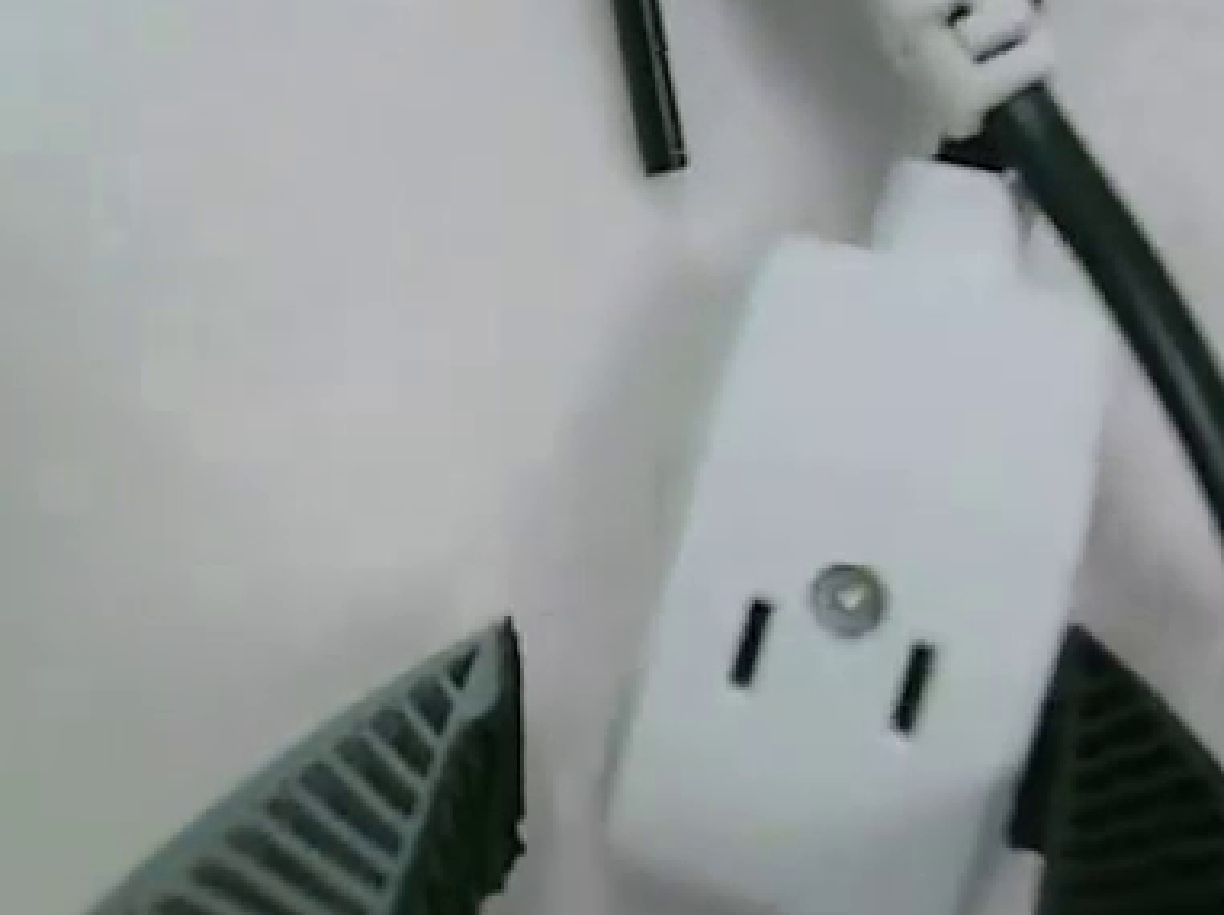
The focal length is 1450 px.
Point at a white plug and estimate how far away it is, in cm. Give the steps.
Pixel: (865, 601)
Edge pixels: (777, 913), (987, 178)
Span in the image = sqrt((987 - 777)^2 + (913 - 178)^2) = 764 px
Actual span: about 5.6 cm
Distance = focal length * actual span / span in the image = 1450 * 5.6 / 764 = 10.6 cm
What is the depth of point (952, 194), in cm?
10.5
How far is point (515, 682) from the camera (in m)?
0.122
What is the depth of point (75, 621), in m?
0.139
